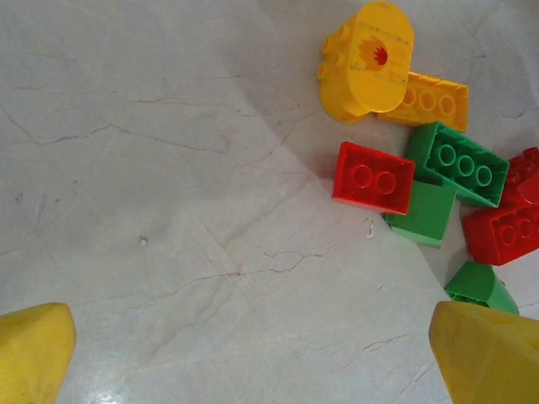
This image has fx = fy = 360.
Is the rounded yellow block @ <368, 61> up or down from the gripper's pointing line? Up.
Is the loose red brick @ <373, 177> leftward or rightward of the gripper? Right.
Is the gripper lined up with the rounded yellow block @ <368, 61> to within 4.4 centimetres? Nope.
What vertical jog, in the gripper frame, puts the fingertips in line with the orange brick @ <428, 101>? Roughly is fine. Up 2 centimetres.
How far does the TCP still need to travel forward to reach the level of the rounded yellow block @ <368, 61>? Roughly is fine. Approximately 13 centimetres.
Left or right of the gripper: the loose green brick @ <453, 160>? Right.
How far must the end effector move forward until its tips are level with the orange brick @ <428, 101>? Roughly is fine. Approximately 16 centimetres.
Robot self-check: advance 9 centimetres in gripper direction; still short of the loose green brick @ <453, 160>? Yep.
